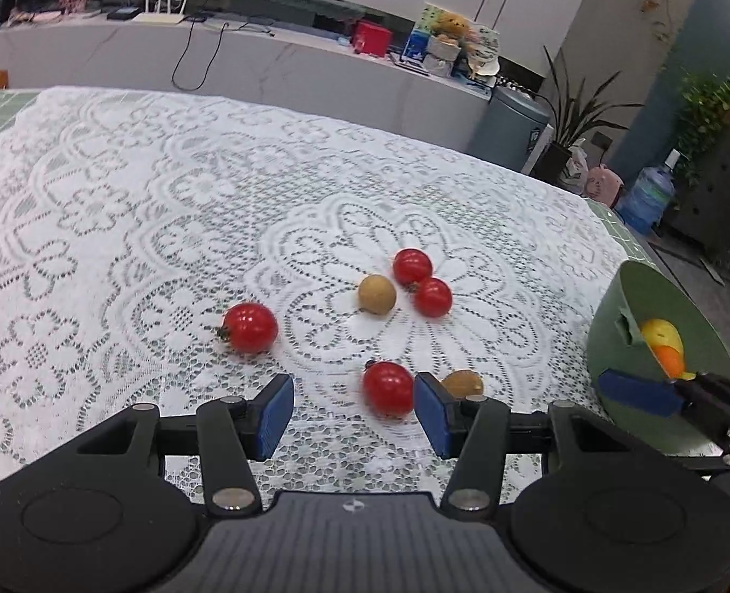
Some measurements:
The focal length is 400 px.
Prompt: The surface at x=206, y=313 and the surface at x=167, y=13: distance in cm? Leave out the unit.
Response: 158.7

Prompt: camera distance: the surface at x=88, y=99 less than the surface at x=157, y=164?
Response: no

Prompt: Which is at a greater distance from the camera, the surface at x=432, y=215 or the surface at x=382, y=111?
Response: surface at x=382, y=111

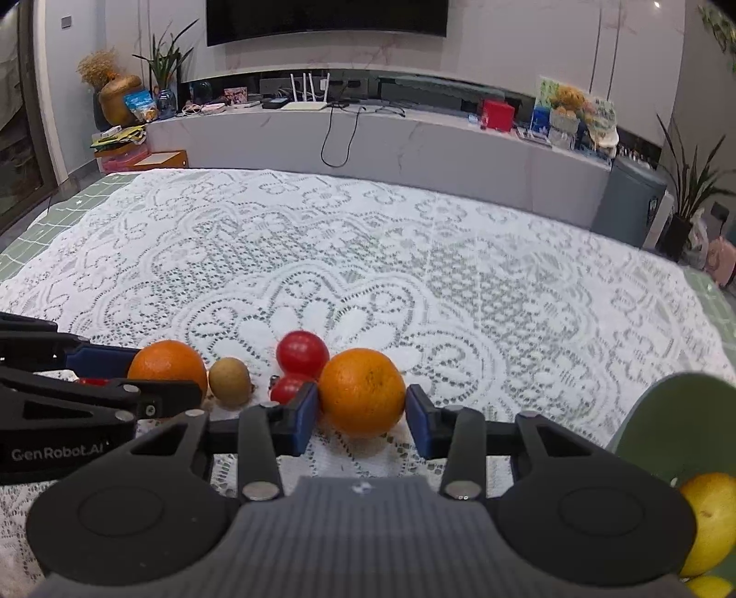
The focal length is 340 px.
Prompt: The surface at x=432, y=512 and the surface at x=390, y=20: distance in cm? Leave out the unit.
Response: 163.1

Prompt: camera distance: the surface at x=470, y=251 less than the surface at x=299, y=418?
Response: no

Prompt: Which is at a greater distance from the camera, the surface at x=432, y=512 or the surface at x=551, y=341?
Response: surface at x=551, y=341

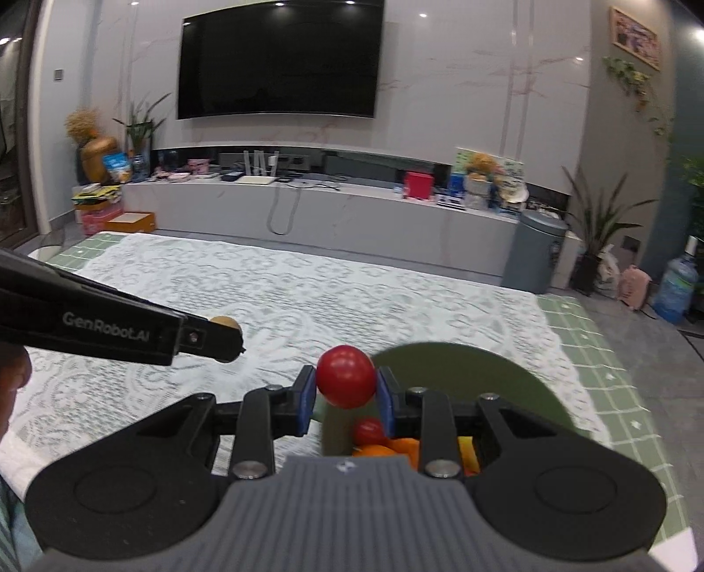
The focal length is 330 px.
Prompt: The surface at x=152, y=49 and the surface at x=139, y=440: distance in cm? Leave out the unit.
Response: 248.0

Prompt: camera distance: the surface at x=238, y=147 less than the surface at x=204, y=243?
Response: no

Prompt: Which is at a greater distance from the camera, the surface at x=139, y=440 or the surface at x=137, y=129?
Response: surface at x=137, y=129

